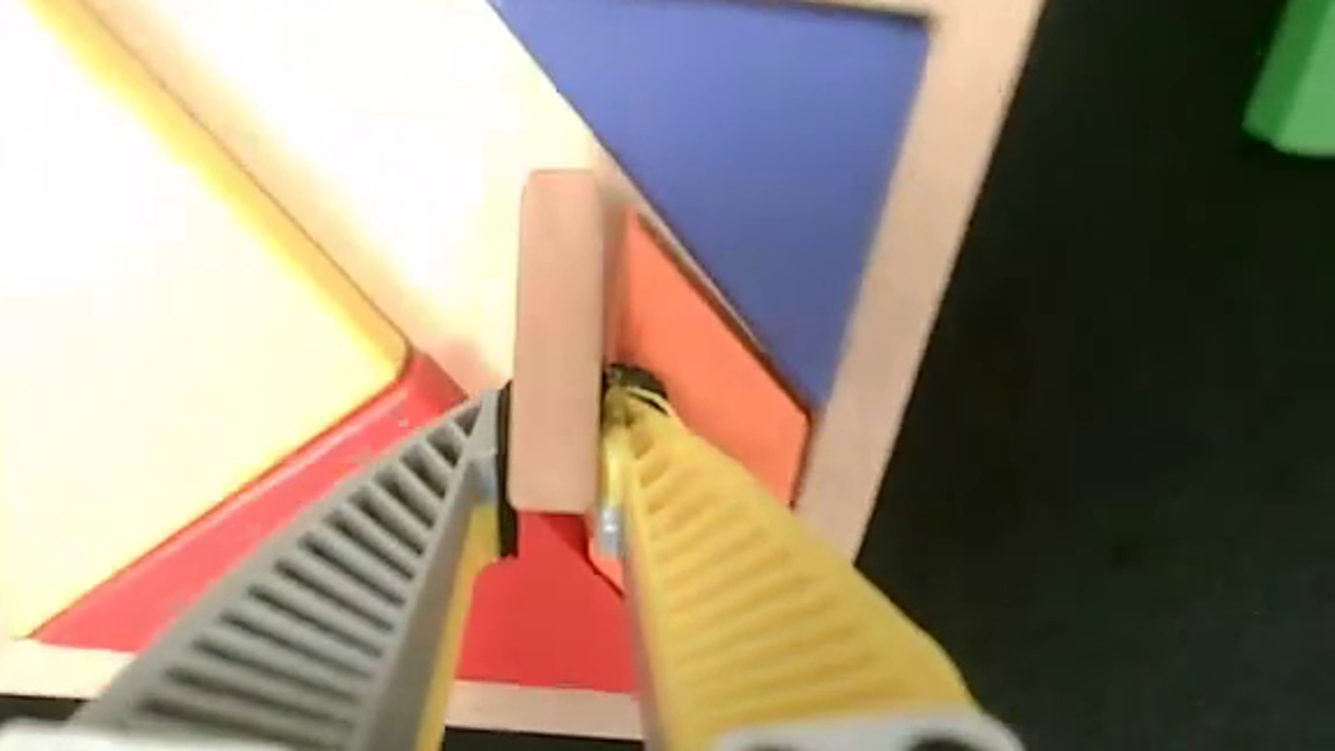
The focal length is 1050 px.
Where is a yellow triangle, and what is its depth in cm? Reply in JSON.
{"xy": [172, 337], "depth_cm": 12.7}
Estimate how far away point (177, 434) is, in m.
0.133
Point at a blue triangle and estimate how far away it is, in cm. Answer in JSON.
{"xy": [749, 114], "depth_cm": 11.6}
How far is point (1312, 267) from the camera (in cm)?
12.6
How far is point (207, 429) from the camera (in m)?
0.132
